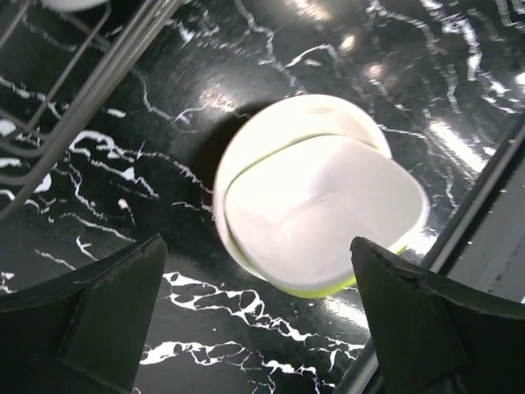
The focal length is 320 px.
fingertips to the white bowl @ (247,151) along approach axis - 3 inches
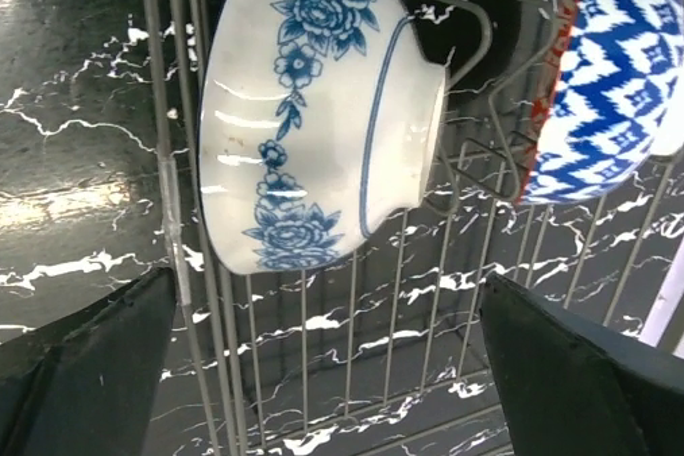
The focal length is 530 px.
fingertips to the patterned bowl @ (613,66) along approach axis - 3 inches
